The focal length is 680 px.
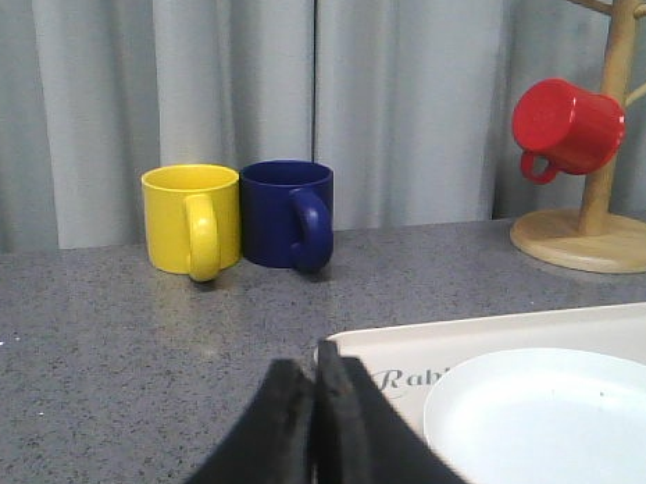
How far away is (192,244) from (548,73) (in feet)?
1.37

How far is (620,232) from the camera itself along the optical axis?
683mm

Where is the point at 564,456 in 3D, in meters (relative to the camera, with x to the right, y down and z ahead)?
(0.135, 0.120, 0.385)

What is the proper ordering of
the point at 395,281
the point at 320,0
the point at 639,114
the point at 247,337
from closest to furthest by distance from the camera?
the point at 247,337
the point at 395,281
the point at 320,0
the point at 639,114

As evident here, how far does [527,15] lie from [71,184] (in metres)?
0.48

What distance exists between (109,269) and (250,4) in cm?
28.2

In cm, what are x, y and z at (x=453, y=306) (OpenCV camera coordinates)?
(10.7, 5.3, 56.0)

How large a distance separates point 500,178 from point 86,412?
505mm

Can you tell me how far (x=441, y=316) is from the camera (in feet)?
1.79

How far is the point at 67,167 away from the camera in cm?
64.8

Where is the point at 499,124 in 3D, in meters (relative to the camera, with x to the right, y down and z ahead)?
(0.184, -0.123, 0.718)

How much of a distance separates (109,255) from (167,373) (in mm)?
231

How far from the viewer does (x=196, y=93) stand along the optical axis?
650 mm

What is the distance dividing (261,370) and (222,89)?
32.0cm

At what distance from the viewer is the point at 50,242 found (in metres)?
0.70

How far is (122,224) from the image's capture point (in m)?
0.69

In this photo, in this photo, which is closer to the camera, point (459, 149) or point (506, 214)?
point (459, 149)

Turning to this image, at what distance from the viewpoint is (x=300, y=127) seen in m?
0.68

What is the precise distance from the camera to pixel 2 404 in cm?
43.2

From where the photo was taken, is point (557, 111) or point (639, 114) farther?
point (639, 114)

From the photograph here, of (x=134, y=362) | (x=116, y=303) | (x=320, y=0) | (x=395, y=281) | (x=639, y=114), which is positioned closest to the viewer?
(x=134, y=362)

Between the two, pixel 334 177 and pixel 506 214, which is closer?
pixel 334 177

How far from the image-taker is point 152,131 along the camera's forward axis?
0.67m
